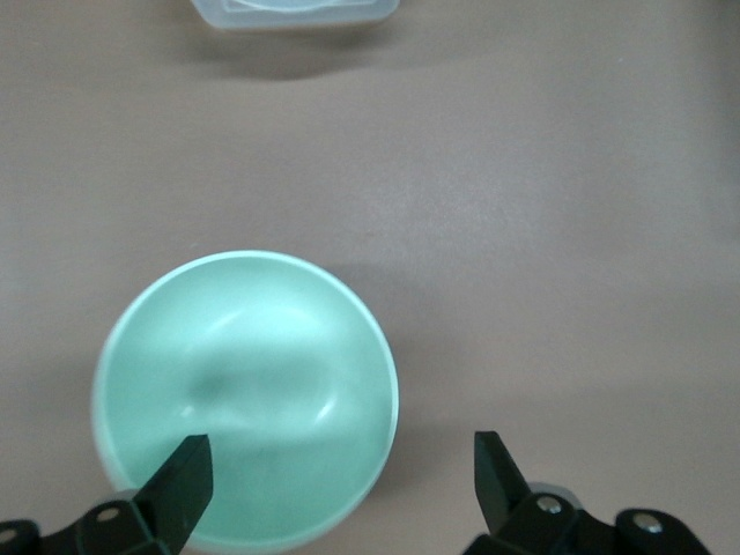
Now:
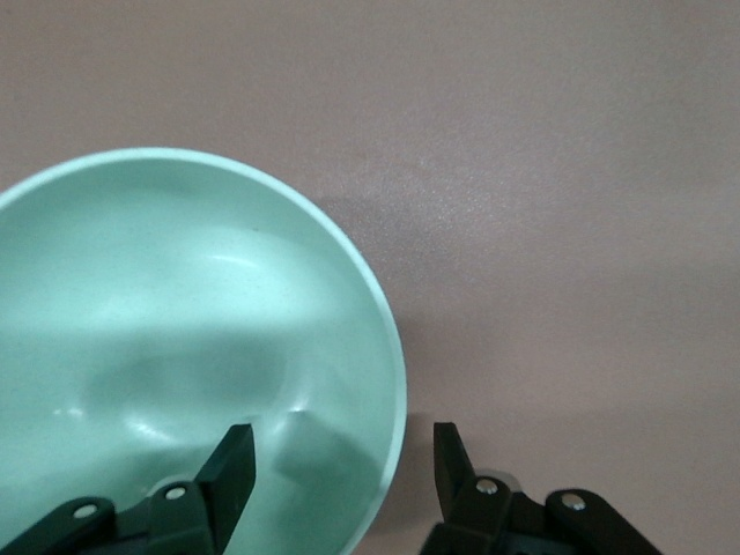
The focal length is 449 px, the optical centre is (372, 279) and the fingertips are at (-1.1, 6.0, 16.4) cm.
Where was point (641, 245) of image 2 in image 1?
[569, 292]
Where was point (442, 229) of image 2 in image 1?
[427, 283]
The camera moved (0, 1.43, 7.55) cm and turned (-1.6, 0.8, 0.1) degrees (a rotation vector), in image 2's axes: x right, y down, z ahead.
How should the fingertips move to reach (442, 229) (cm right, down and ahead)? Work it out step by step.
In image 1: (427, 283)
Lens distortion: small
Without the rotation = (427, 283) rotated by (1.6, -0.8, -0.1) degrees = (421, 270)
Disparity in y = 270 − 229 = 41 px
Pixels from centre = 270 − 279 = -9 px
Depth = (focal length × move down − pixels from centre × move ahead) ÷ disparity = (449 × 1.43 − (-9) × 7.55) ÷ 41 = (642.07 − (-67.95)) ÷ 41 = 710.02 ÷ 41 = 17.3 cm
Right of the camera = (x − centre x) × depth ÷ focal length = (442 − 372) × 17.3 ÷ 449 = 2.7 cm
Down from the camera = (y − centre y) × depth ÷ focal length = (229 − 279) × 17.3 ÷ 449 = -1.9 cm
From the fingertips = (right, down, depth) − fingertips = (2.7, -1.9, 17.3) − (-1.1, 6.0, 16.4) = (3.8, -7.9, 0.9) cm
Would the fingertips close on that exact spot? no
